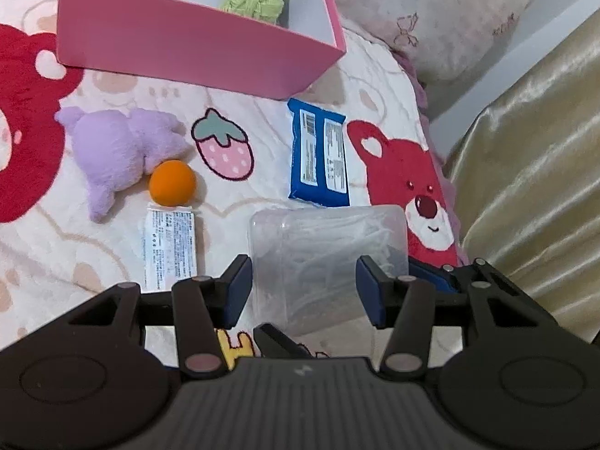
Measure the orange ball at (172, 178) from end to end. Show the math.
Actual size ≈ 4.0 cm
Endpoints: (172, 159), (172, 207)
Size in the image = 207 - 159 = 48 px
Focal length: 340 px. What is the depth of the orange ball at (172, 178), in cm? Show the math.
Depth = focal length * actual size / size in the image = 340 * 4.0 / 48 = 28.3 cm
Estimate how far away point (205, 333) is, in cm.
7.1
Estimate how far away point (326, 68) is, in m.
0.364
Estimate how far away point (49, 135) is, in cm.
24.5
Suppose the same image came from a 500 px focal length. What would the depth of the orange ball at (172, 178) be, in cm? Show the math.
Depth = focal length * actual size / size in the image = 500 * 4.0 / 48 = 41.7 cm
